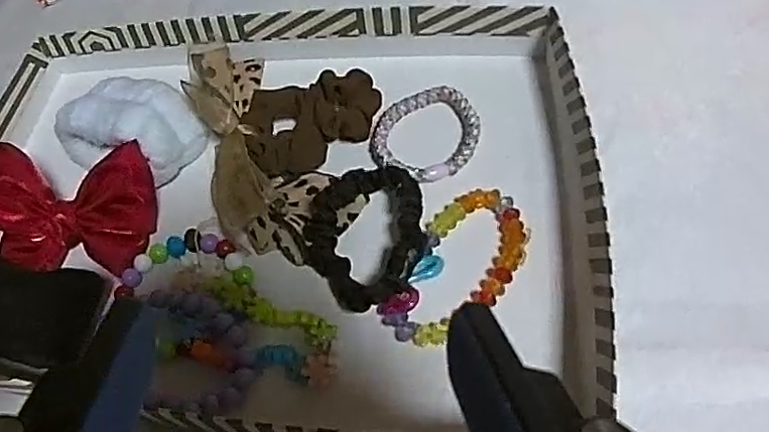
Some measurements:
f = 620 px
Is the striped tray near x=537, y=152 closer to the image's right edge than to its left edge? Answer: Yes
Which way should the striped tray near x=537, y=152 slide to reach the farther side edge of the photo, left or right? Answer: Left
